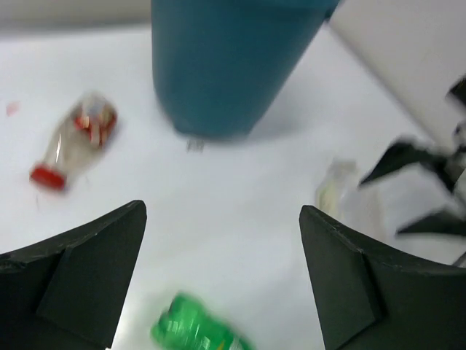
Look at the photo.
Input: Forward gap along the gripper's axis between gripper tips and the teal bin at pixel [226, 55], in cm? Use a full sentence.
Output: The approach-axis offset between the TCP and the teal bin is 23.2 centimeters.
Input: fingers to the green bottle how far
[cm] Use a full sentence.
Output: The distance separating the green bottle from the fingertips is 21.0 centimeters.
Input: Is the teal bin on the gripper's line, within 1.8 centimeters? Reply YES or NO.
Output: NO.
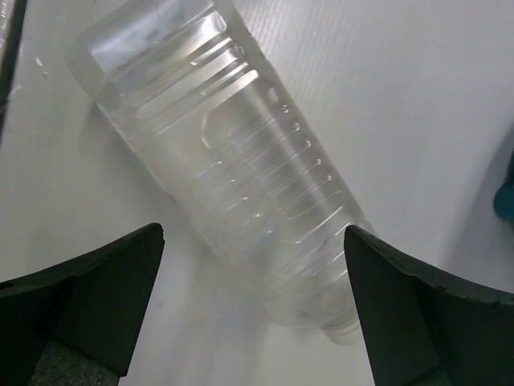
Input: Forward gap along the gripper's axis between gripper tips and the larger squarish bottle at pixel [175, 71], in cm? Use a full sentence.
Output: The approach-axis offset between the TCP and the larger squarish bottle is 11.3 centimeters.
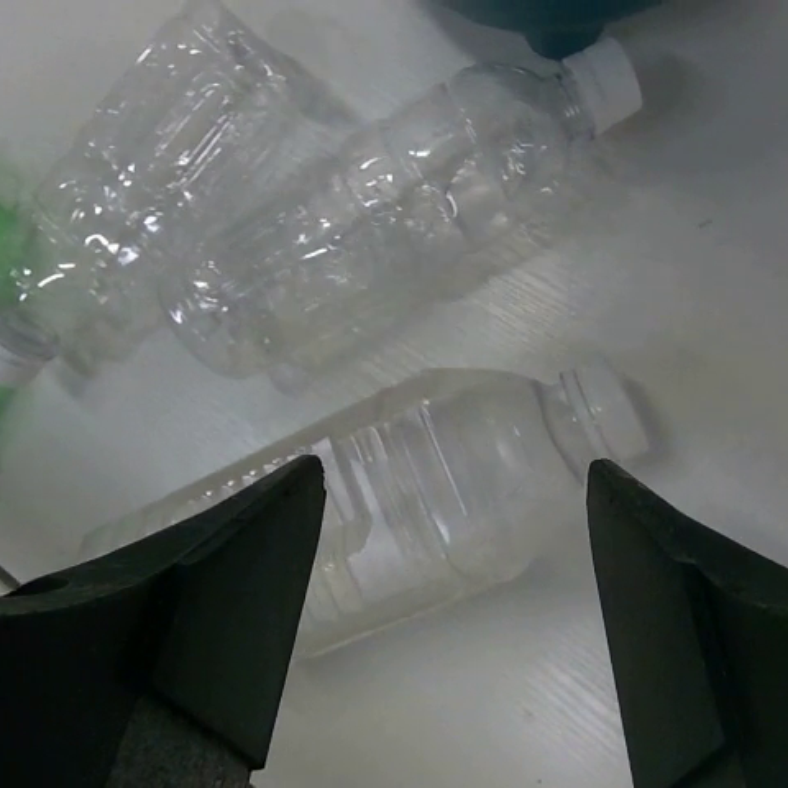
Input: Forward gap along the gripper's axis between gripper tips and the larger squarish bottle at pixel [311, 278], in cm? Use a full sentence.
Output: The approach-axis offset between the TCP and the larger squarish bottle at pixel [311, 278] is 14.3 centimeters.
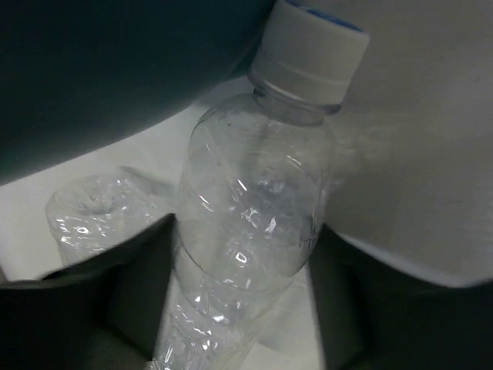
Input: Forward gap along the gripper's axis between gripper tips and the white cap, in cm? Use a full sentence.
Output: The approach-axis offset between the TCP and the white cap is 1.3 centimeters.
